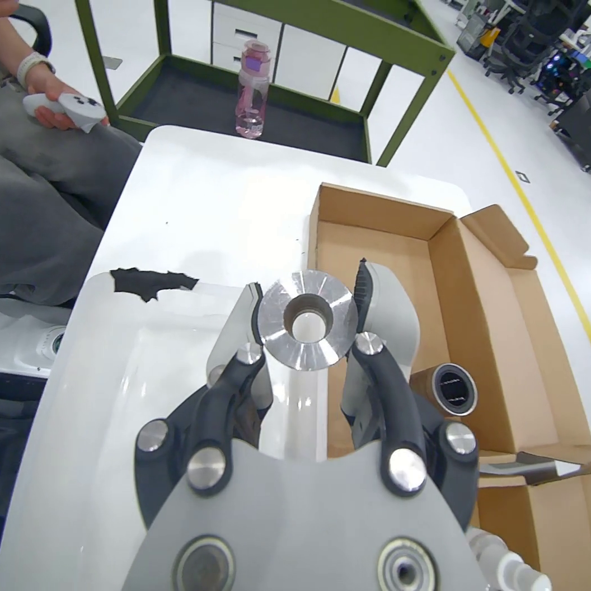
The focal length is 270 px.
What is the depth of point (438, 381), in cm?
26.7
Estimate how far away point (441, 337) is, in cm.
37.2
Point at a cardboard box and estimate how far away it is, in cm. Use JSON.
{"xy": [470, 282], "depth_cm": 35.3}
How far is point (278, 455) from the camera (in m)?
0.27
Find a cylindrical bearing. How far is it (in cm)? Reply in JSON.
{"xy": [339, 320], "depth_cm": 11.3}
